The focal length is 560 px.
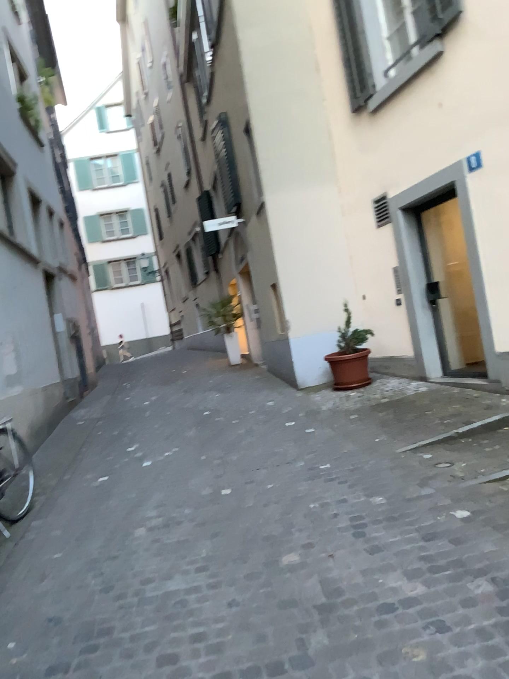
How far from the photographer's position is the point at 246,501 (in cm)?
383

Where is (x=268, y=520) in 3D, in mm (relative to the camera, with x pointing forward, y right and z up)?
(3469, 89, -1153)

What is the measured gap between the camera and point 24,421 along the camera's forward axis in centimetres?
499

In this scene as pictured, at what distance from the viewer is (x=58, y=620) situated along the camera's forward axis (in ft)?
8.67

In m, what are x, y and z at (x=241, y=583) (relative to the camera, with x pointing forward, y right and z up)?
(2.76, -0.06, -1.23)

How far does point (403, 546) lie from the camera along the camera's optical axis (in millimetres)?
2887

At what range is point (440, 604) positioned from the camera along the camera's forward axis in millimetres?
2354

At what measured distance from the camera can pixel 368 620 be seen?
2314 mm

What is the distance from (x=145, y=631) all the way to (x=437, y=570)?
1.35 m

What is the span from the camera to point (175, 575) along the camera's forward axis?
2924 mm

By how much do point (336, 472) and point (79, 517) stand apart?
73.1 inches

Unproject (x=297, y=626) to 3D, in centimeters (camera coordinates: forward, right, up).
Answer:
(236, 18, -123)

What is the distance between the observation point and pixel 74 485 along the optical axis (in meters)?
4.67

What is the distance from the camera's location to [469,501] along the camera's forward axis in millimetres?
3326
